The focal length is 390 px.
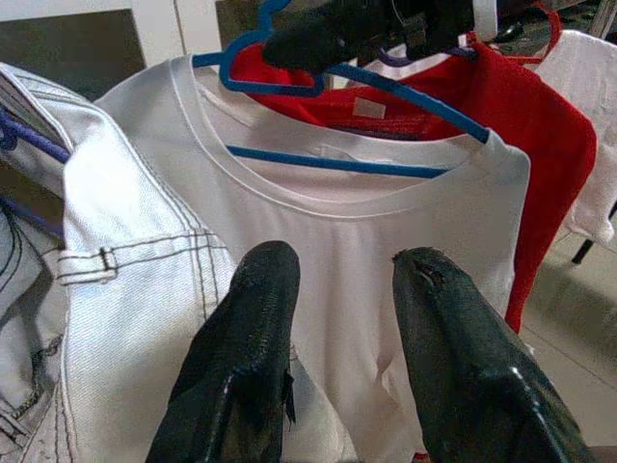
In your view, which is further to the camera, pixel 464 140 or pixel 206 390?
pixel 464 140

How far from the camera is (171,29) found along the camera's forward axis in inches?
22.98

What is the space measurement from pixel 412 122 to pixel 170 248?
0.714 ft

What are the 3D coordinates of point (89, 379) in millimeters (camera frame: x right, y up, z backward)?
(-77, -50, -132)

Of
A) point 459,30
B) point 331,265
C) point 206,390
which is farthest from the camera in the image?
point 331,265

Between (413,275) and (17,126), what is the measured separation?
189 millimetres

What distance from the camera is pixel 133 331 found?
0.139m

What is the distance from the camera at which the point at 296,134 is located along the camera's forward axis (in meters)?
0.290

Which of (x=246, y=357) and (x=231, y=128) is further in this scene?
(x=231, y=128)

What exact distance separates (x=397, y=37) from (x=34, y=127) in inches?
7.20

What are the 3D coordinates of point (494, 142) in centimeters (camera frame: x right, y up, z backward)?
(11.4, 5.8, -24.5)

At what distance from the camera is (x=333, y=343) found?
391mm

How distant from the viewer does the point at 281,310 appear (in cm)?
7.5

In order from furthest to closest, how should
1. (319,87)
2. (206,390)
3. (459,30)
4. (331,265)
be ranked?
(331,265) → (319,87) → (459,30) → (206,390)

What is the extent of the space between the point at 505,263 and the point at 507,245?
0.017 metres

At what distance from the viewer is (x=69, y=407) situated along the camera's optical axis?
0.129 meters

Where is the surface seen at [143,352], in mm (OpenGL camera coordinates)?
(-62, -43, -140)

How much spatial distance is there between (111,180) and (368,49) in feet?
0.463

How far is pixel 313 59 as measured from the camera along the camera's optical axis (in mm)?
208

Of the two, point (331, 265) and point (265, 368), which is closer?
point (265, 368)

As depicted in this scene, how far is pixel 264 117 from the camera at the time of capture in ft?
0.956

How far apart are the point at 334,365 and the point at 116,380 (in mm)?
299

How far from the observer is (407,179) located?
0.942 ft
